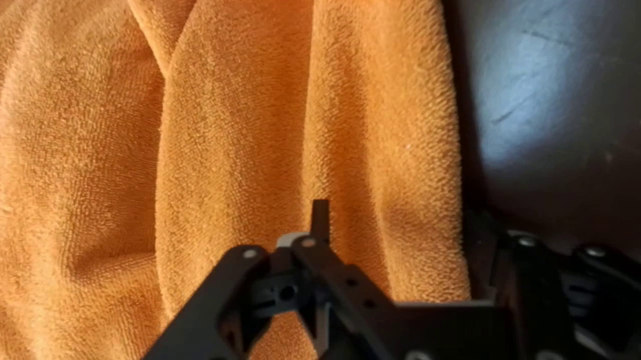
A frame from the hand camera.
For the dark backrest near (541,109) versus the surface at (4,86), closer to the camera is the dark backrest near (541,109).
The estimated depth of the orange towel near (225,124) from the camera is 0.192 m.
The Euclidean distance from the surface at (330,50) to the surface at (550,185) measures 0.121 m.
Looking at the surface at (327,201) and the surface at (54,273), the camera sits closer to the surface at (327,201).
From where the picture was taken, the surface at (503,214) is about 0.153 m away.
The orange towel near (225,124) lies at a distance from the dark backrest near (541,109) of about 0.143 m.
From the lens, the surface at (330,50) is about 0.192 m away.
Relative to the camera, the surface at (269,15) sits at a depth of 0.212 m.
